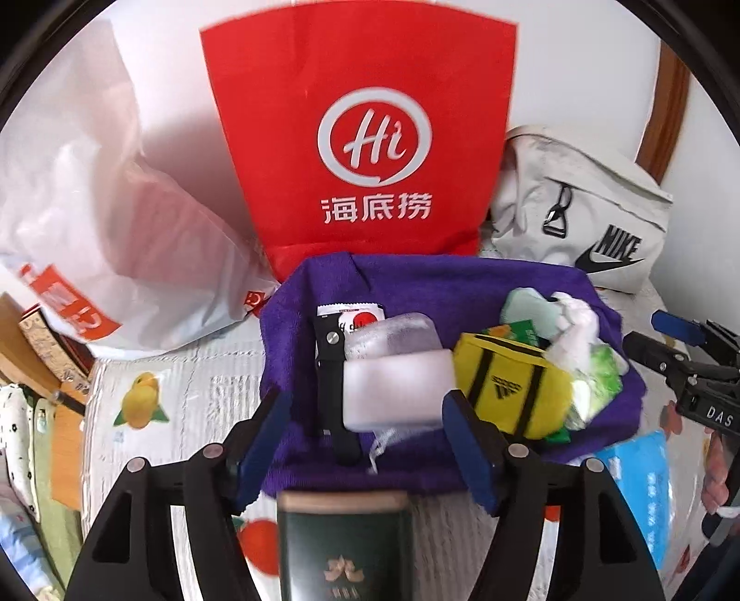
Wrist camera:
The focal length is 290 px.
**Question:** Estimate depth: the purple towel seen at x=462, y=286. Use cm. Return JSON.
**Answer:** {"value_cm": 29}

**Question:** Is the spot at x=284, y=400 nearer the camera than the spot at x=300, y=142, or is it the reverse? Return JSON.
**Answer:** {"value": "spot at x=284, y=400"}

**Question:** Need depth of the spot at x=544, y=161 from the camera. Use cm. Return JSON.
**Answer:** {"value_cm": 23}

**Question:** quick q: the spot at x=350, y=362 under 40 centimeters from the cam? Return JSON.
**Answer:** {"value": true}

